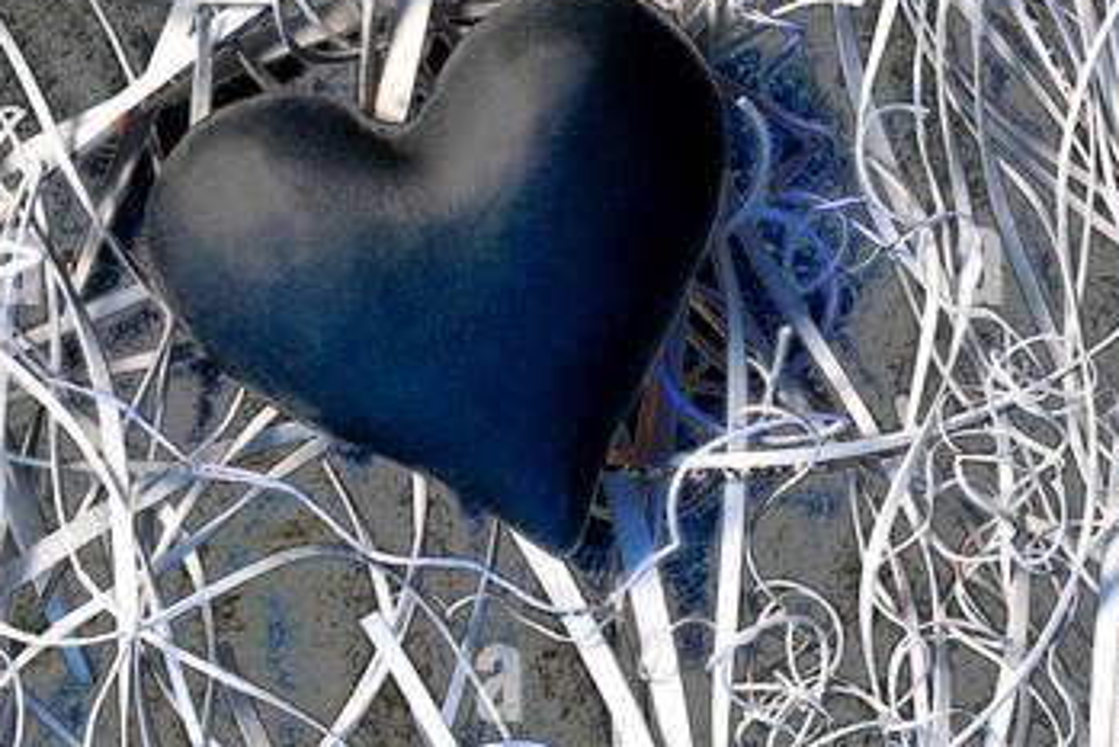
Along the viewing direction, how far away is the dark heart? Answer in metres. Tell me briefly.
Somewhere near 0.553 metres.

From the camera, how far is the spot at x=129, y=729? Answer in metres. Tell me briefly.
The spot at x=129, y=729 sits about 0.591 metres away.

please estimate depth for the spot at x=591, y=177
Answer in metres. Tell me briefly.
Close to 0.554 metres.

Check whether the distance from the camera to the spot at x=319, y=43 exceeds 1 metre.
No.

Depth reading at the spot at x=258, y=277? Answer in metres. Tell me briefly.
Depth: 0.559 metres.

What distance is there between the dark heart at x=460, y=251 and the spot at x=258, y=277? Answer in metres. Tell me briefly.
Roughly 0.035 metres in a straight line.

